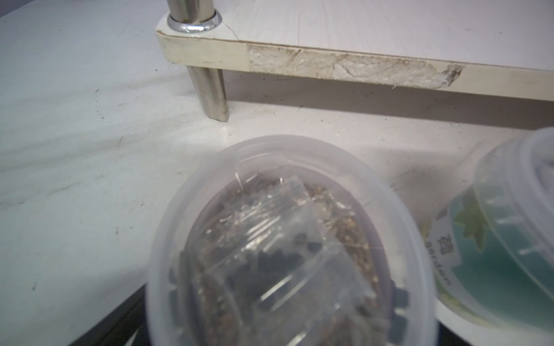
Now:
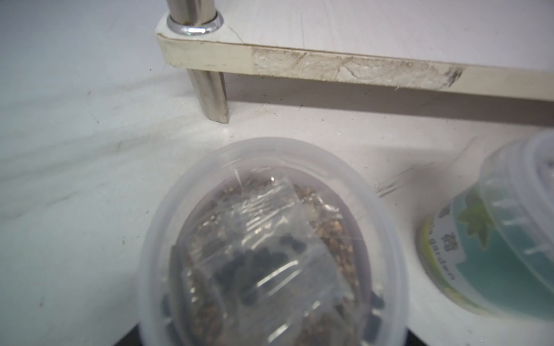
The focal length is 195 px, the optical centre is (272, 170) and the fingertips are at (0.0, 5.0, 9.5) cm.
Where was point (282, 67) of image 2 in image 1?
[277, 65]
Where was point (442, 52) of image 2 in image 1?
[440, 51]
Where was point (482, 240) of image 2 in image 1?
[478, 242]
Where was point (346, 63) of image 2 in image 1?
[341, 60]
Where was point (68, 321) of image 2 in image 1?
[57, 305]
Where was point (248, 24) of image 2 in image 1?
[246, 22]
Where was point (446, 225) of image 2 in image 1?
[443, 227]
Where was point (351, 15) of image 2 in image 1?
[350, 16]
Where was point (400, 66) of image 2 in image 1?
[397, 64]
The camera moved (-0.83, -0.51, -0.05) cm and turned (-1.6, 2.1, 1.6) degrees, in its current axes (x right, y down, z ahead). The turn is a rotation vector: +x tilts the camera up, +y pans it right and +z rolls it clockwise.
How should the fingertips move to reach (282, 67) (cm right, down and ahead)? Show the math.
Match in image 1: (277, 65)
Lens distortion: small
With the camera's turn undone = (277, 65) rotated by (1.6, -2.1, -1.6) degrees = (267, 58)
Disparity in x = 267 − 282 = -15 px
Pixels from centre = 267 − 272 = -5 px
Depth = (focal length × move right − pixels from centre × move ahead) ÷ disparity = (195 × (-0.83) − (-5) × (-0.05)) ÷ (-15) = (-161.85 − 0.25) ÷ (-15) = -162.1 ÷ (-15) = 10.8 cm
Right of the camera ≈ 0.5 cm
Down from the camera ≈ -5.3 cm
From the fingertips = (right, down, depth) − fingertips = (0.5, -5.3, 10.8) − (0.0, 5.0, 9.5) = (0.5, -10.3, 1.3) cm
If I closed now, would that point be between the fingertips? no
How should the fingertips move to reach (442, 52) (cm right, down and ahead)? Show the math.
Match in image 1: (440, 51)
Lens distortion: small
With the camera's turn undone = (440, 51) rotated by (1.6, -2.1, -1.6) degrees = (427, 43)
Disparity in x = 427 − 442 = -15 px
Pixels from centre = 427 − 272 = 155 px
Depth = (focal length × move right − pixels from centre × move ahead) ÷ disparity = (195 × (-0.83) − 155 × (-0.05)) ÷ (-15) = (-161.85 − (-7.75)) ÷ (-15) = -154.1 ÷ (-15) = 10.3 cm
Right of the camera ≈ 9.0 cm
Down from the camera ≈ -5.8 cm
From the fingertips = (right, down, depth) − fingertips = (9.0, -5.8, 10.3) − (0.0, 5.0, 9.5) = (9.0, -10.8, 0.8) cm
If I closed now, would that point be between the fingertips? no
